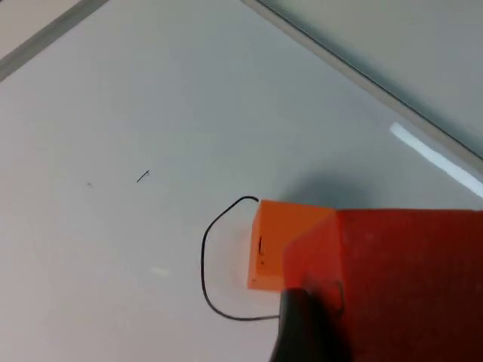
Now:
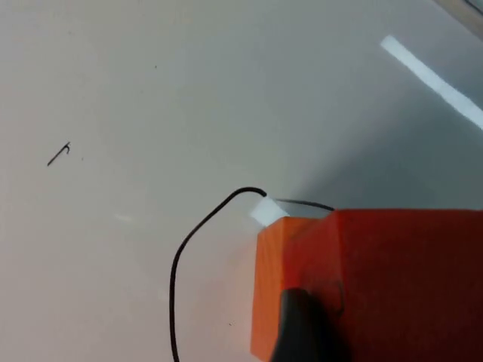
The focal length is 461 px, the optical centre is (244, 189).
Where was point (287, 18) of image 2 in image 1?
[273, 101]
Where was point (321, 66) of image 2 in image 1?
[293, 128]
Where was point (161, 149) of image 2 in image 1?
[197, 175]
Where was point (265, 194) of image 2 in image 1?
[257, 200]
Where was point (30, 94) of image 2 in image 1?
[125, 144]
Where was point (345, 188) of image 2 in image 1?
[306, 199]
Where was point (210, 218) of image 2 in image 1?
[224, 213]
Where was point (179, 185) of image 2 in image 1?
[207, 195]
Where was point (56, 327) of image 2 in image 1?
[137, 270]
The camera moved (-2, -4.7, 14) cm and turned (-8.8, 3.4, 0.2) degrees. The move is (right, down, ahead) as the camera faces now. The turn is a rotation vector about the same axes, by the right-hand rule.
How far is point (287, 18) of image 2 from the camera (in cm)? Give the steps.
Same point in image 1: (273, 101)
Lens distortion: small
With the camera's turn undone = (273, 101) rotated by (8.8, -3.4, -0.2) degrees = (246, 25)
Shift in x = 246 - 287 = -41 px
Pixels from centre = 246 - 244 = 2 px
Depth = (focal length * move right - pixels from centre * move ahead) / shift = (461 * (-2) - 2 * 14) / (-41) = (-922 - 28) / (-41) = -950 / (-41) = 23.2 cm
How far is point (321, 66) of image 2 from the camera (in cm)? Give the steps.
Same point in image 1: (293, 128)
Lens distortion: small
With the camera's turn undone = (293, 128) rotated by (8.8, -3.4, -0.2) degrees = (266, 54)
Shift in x = 266 - 321 = -55 px
Pixels from centre = 266 - 244 = 22 px
Depth = (focal length * move right - pixels from centre * move ahead) / shift = (461 * (-2) - 22 * 14) / (-55) = (-922 - 308) / (-55) = -1230 / (-55) = 22.4 cm
